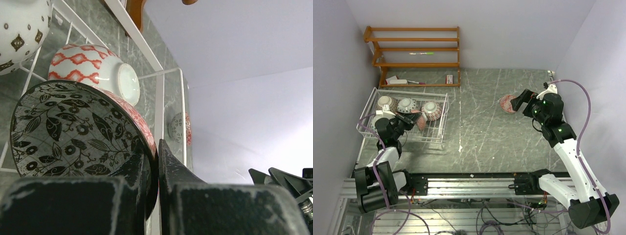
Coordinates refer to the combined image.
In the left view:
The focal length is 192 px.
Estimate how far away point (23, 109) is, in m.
0.15
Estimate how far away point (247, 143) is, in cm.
87.9
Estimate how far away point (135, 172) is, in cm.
8.5
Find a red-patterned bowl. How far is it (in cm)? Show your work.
Location: (93, 66)
Opposite edges: (53, 56), (139, 83)
Apparent span = √((139 - 53)² + (83 - 56)²) = 90 px
Real span ≈ 9.4 cm
Depth = focal length × real span / apparent span = 192 × 9.4 / 90 = 20.1 cm
